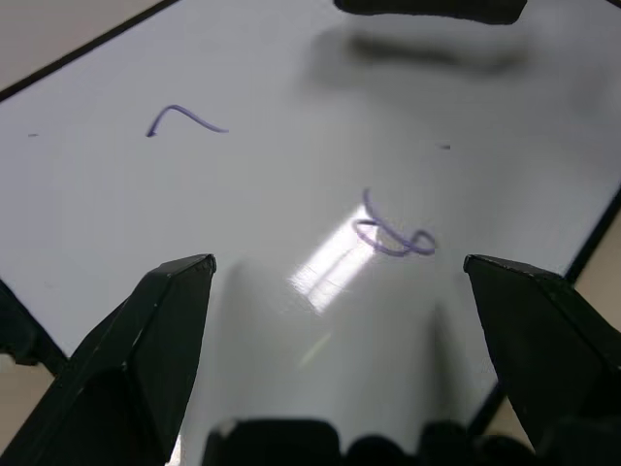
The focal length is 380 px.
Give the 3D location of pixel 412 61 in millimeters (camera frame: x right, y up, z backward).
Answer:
(46, 79, -168)

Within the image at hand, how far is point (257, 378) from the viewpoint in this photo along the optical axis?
0.111m

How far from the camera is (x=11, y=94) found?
5.80 inches

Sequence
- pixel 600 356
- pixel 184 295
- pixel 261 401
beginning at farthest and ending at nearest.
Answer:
1. pixel 261 401
2. pixel 184 295
3. pixel 600 356

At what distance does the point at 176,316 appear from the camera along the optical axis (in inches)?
2.95

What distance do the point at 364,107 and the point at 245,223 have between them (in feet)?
0.234

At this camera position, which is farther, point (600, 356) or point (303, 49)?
point (303, 49)

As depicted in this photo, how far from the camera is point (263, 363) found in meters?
0.113

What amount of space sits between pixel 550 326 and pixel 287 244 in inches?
3.19

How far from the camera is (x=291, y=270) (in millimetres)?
126

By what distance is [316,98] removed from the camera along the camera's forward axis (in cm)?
15.7

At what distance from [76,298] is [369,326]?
9.2 centimetres

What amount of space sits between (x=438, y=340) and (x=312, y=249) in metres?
0.049

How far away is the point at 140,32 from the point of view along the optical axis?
0.164 m

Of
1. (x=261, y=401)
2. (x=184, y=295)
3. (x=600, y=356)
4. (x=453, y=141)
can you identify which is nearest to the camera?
(x=600, y=356)

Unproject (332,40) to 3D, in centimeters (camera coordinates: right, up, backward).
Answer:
(1.0, 9.0, -17.1)

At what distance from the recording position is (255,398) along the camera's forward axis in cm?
10.9

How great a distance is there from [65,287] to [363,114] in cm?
12.4

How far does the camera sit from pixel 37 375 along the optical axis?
0.356 feet

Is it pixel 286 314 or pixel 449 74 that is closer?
pixel 286 314

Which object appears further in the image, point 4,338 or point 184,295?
point 4,338

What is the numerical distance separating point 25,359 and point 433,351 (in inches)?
4.77

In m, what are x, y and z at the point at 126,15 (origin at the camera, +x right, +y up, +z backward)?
(-0.082, 0.101, -0.169)
